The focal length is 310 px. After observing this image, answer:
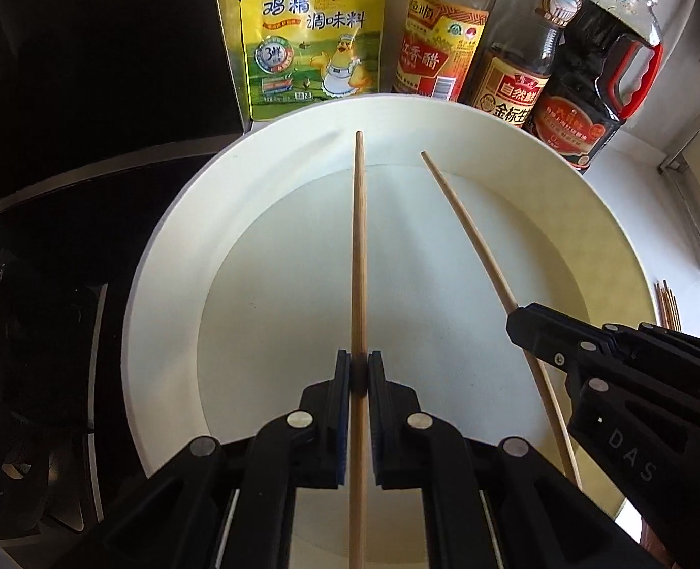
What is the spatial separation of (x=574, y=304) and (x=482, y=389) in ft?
0.326

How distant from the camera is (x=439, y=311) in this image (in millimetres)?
174

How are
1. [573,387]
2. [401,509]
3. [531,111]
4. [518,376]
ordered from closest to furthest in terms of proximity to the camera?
[573,387]
[401,509]
[518,376]
[531,111]

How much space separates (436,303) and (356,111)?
0.126 m

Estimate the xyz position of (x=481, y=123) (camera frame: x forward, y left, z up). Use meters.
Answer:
(0.173, -0.086, 0.106)

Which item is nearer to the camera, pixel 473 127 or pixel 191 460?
pixel 191 460

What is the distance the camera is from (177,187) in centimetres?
22.8

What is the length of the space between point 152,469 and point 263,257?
0.130 meters

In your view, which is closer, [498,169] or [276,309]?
[276,309]

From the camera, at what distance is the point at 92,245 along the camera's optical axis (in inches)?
8.06

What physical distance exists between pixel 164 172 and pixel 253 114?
0.100 meters

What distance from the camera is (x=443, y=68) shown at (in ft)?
0.635

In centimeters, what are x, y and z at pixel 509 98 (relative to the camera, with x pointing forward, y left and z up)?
(20.7, -13.6, 16.0)

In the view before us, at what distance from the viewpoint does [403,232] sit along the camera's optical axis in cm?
19.2

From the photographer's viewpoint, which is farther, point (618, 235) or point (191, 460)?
point (618, 235)

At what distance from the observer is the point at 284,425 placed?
0.076 meters

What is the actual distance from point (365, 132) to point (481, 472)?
19.0cm

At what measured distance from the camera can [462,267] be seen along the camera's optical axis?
185mm

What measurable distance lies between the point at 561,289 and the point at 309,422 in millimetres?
196

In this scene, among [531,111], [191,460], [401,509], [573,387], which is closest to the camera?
[191,460]

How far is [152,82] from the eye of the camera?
0.567 ft

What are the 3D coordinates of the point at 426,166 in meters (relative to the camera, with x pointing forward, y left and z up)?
(0.212, -0.056, 0.086)

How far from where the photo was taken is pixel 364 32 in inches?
8.03
